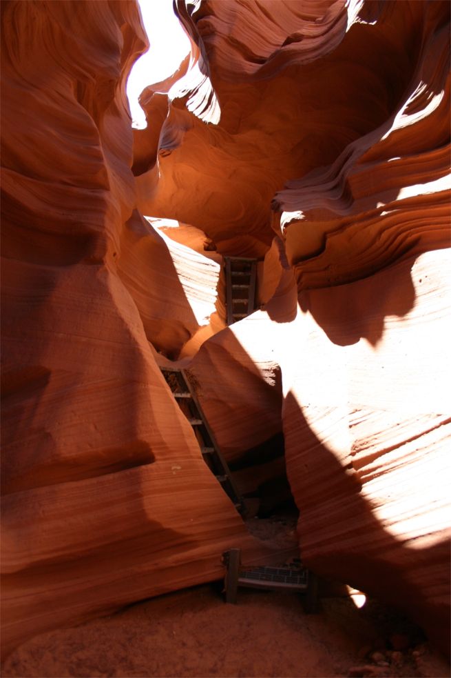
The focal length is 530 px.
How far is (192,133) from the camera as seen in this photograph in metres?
8.32

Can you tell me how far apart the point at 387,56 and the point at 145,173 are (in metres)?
3.65

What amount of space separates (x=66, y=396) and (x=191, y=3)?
712 cm

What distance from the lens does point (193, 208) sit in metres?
9.55

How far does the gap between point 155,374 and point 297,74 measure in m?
4.71

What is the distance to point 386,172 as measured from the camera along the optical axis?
16.4 ft

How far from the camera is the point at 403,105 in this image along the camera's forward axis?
507 centimetres

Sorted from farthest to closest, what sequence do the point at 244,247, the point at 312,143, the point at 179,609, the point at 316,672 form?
1. the point at 244,247
2. the point at 312,143
3. the point at 179,609
4. the point at 316,672

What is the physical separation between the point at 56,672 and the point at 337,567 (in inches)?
85.6

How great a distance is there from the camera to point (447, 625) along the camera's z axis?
3361mm

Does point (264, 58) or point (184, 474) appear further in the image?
point (264, 58)

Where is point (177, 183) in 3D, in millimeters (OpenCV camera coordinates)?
(-833, -2677, 9148)

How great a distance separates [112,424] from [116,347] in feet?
2.18

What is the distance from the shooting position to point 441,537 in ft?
11.3

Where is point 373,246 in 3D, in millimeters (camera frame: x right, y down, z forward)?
(1430, -891, 5113)

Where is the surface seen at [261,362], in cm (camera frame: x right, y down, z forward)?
(43, 28, 625)

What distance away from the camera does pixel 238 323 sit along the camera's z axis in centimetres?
664

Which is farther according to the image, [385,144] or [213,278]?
[213,278]

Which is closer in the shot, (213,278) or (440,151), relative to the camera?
(440,151)

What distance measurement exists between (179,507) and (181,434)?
0.62 m

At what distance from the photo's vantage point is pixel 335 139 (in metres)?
7.39

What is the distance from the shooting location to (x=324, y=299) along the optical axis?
5449 mm

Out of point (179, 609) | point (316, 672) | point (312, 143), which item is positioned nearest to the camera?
point (316, 672)
